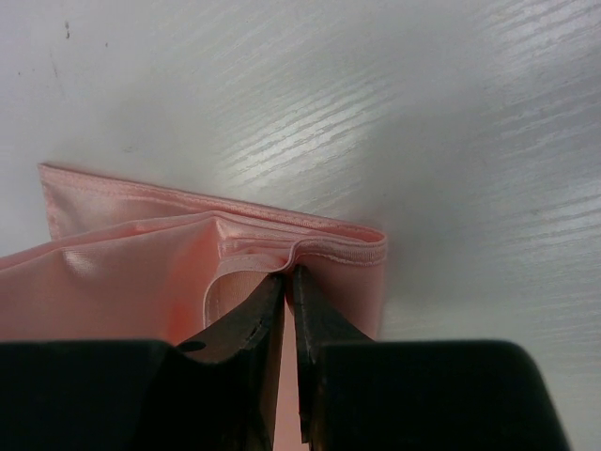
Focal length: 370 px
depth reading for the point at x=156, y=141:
151 mm
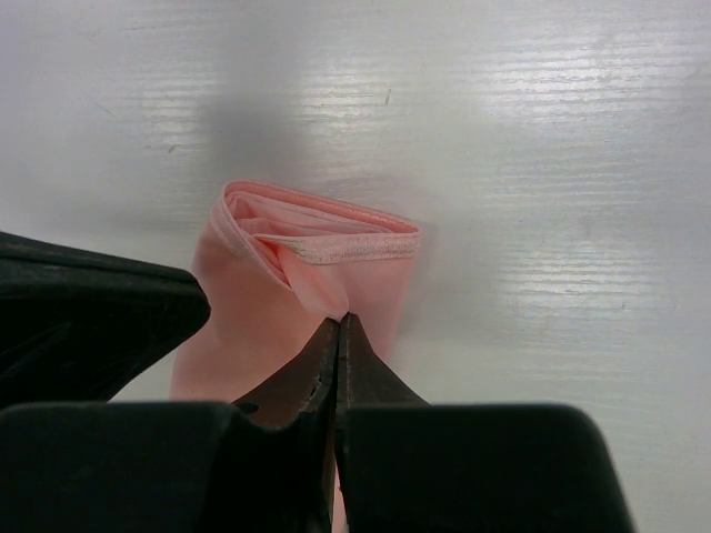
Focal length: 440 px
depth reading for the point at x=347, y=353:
108 mm
